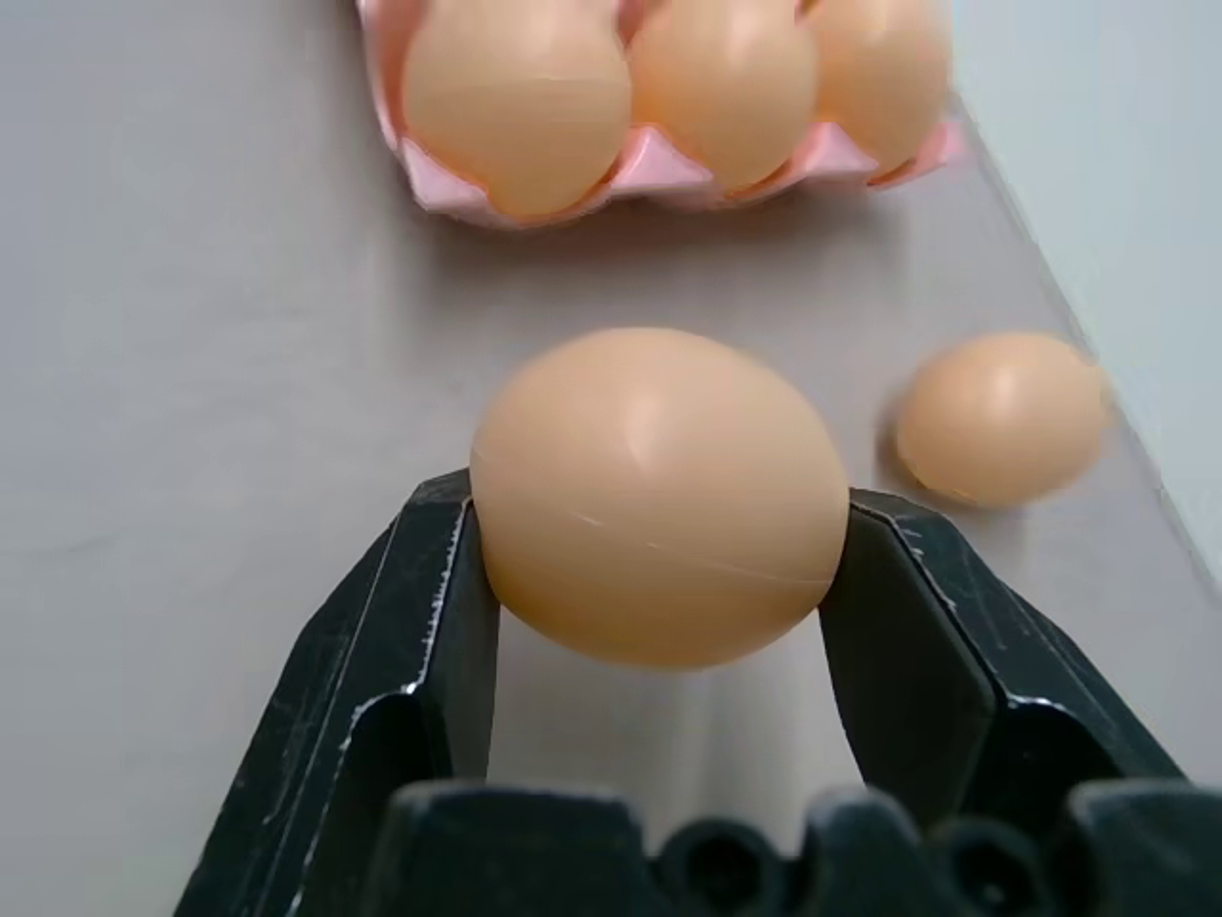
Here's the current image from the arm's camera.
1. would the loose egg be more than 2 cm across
Yes.
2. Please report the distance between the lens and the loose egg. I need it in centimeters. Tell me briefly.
Close to 7.5 cm.
